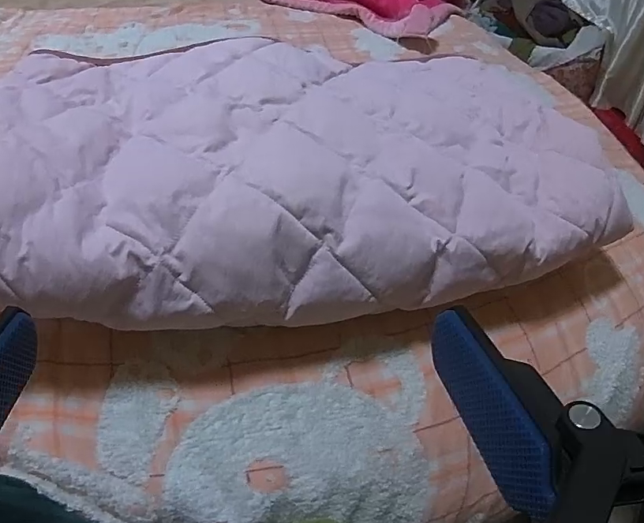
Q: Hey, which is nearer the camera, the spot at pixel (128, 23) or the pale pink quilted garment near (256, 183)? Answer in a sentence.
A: The pale pink quilted garment near (256, 183) is closer.
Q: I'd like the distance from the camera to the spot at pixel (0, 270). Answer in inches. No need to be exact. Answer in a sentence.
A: It's roughly 9 inches from the lens.
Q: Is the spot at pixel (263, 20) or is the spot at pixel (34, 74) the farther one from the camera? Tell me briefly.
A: The spot at pixel (263, 20), by depth.
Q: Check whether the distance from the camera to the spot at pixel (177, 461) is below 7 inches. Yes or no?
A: no
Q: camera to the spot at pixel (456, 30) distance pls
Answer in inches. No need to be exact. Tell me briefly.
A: Approximately 34 inches.
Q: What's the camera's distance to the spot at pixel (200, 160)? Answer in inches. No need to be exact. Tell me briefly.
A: Approximately 12 inches.
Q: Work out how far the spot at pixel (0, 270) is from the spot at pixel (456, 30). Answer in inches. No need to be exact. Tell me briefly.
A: Roughly 36 inches in a straight line.
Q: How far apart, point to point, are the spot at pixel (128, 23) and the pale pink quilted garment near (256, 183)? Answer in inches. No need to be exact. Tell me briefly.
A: 23 inches or so.
